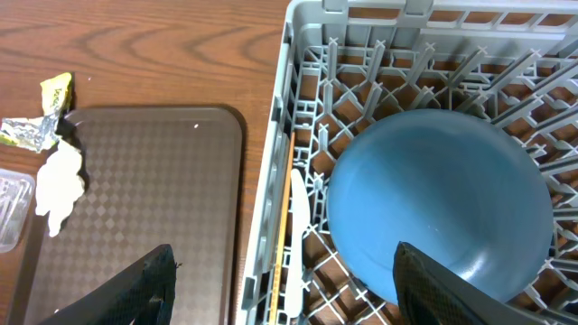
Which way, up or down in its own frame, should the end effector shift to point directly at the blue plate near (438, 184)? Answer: down
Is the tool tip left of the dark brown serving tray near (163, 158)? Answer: no
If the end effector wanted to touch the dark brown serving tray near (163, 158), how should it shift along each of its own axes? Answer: 178 mm left, then 100 mm down, then 312 mm forward
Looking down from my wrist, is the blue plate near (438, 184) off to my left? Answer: no
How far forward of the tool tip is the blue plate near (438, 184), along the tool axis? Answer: 140 mm
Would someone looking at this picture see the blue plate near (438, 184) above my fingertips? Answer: yes
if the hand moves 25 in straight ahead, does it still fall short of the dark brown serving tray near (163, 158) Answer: no
